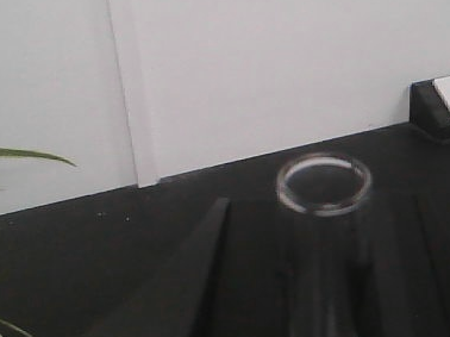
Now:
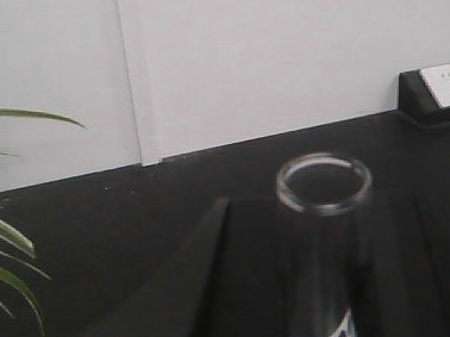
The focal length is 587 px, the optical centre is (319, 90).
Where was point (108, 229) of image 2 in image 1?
[102, 262]
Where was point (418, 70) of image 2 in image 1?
[431, 80]
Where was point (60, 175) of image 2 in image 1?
[48, 199]
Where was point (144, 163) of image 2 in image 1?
[141, 184]
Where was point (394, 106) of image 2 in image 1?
[406, 119]
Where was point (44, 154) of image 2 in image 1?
[31, 177]
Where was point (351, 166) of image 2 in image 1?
on the gripper
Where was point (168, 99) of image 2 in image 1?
[166, 115]
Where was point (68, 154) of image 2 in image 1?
[57, 176]
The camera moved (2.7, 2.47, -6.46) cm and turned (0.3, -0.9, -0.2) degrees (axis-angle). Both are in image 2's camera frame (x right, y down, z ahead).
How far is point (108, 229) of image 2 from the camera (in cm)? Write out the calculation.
Match in image 1: (102, 262)
Lens distortion: small
With the camera's turn undone = (102, 262) rotated by (-0.3, 0.9, 0.2) degrees = (111, 264)
Parallax in y = 264 - 229 = 35 px
Pixels from centre = 264 - 90 = 174 px
Depth = (focal length × move down - pixels from centre × move ahead) / parallax = (587 × 2.47 - 174 × (-6.46)) / 35 = (1449.89 - (-1124.04)) / 35 = 2573.93 / 35 = 73.5 cm
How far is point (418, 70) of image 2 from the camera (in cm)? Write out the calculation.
Match in image 1: (431, 80)
Lens distortion: small
With the camera's turn undone = (431, 80) rotated by (-0.3, 0.9, 0.2) degrees = (441, 83)
Parallax in x = 441 - 418 = 23 px
Pixels from centre = 441 - 319 = 122 px
Depth = (focal length × move right - pixels from centre × move ahead) / parallax = (587 × 2.7 - 122 × (-6.46)) / 23 = (1584.9 - (-788.12)) / 23 = 2373.02 / 23 = 103.2 cm
